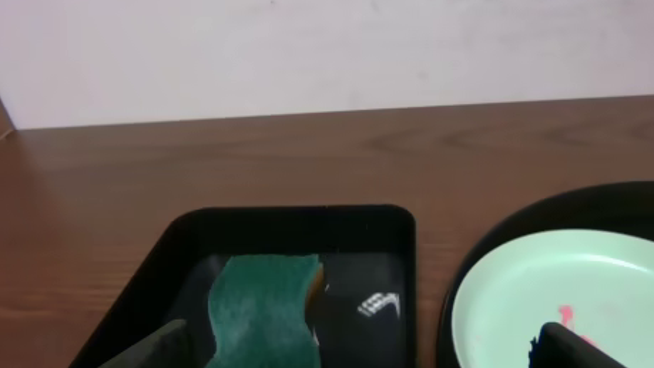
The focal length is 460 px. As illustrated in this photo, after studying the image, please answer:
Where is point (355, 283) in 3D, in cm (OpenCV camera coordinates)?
(2.1, 7.2, 33.9)

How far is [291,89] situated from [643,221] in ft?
1.405

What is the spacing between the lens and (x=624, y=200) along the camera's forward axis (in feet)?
1.183

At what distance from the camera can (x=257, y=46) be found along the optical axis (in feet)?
1.926

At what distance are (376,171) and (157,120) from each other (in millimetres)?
346

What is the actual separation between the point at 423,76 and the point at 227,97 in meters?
0.261

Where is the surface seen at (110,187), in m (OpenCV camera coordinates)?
(-0.232, 0.004, 0.519)

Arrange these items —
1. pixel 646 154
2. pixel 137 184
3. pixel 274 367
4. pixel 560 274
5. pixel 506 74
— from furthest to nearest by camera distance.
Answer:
1. pixel 506 74
2. pixel 137 184
3. pixel 646 154
4. pixel 560 274
5. pixel 274 367

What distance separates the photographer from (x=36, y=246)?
1.445ft

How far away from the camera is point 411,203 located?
418 millimetres

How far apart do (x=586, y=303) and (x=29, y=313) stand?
39.9 cm

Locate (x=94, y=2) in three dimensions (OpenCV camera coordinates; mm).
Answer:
(-279, -220, 578)

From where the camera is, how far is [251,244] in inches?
15.09

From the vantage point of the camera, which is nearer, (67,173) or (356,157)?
(356,157)

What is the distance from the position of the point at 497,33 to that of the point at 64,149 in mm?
570

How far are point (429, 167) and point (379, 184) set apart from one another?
2.26 inches

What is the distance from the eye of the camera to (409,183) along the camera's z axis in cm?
44.6

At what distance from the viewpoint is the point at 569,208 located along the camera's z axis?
360 mm

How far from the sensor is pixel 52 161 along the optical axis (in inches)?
23.36

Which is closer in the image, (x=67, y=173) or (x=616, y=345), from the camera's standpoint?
(x=616, y=345)

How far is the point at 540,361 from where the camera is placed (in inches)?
3.54

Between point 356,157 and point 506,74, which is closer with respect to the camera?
point 356,157

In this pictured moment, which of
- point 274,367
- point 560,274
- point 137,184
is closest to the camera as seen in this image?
point 274,367
